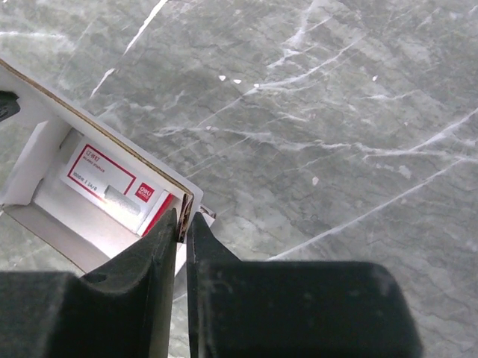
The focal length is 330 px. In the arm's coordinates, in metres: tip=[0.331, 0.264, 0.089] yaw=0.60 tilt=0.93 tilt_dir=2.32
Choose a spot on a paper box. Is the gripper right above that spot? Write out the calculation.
Paper box: at (89, 192)
Going straight down, the gripper lands at: (210, 209)
Error right in the picture ≈ -0.080 m
Error up in the picture ≈ 0.012 m
Picture right, in the arm's axes = (cos(yaw), sin(yaw)) = (cos(0.60), sin(0.60)) = (0.825, 0.565)
Picture up, in the arm's axes = (-sin(yaw), cos(yaw)) = (-0.565, 0.825)
Move = error right × picture right + error up × picture up = -0.080 × (0.825, 0.565) + 0.012 × (-0.565, 0.825) = (-0.073, -0.035) m
Goal = tip + move = (0.331, 0.264) + (-0.073, -0.035) = (0.258, 0.229) m
Distance to move = √((-0.073)² + (-0.035)²) = 0.081 m
Lined up (within 0.02 m)? 0.081 ≥ 0.02, so no
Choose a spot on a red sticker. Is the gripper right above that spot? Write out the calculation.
Red sticker: at (144, 192)
Going straight down, the gripper lands at: (210, 209)
Error right in the picture ≈ -0.040 m
Error up in the picture ≈ 0.012 m
Picture right, in the arm's axes = (cos(yaw), sin(yaw)) = (cos(0.60), sin(0.60)) = (0.825, 0.565)
Picture up, in the arm's axes = (-sin(yaw), cos(yaw)) = (-0.565, 0.825)
Move = error right × picture right + error up × picture up = -0.040 × (0.825, 0.565) + 0.012 × (-0.565, 0.825) = (-0.040, -0.013) m
Goal = tip + move = (0.331, 0.264) + (-0.040, -0.013) = (0.291, 0.251) m
Distance to move = √((-0.040)² + (-0.013)²) = 0.042 m
Lined up (within 0.02 m)? 0.042 ≥ 0.02, so no
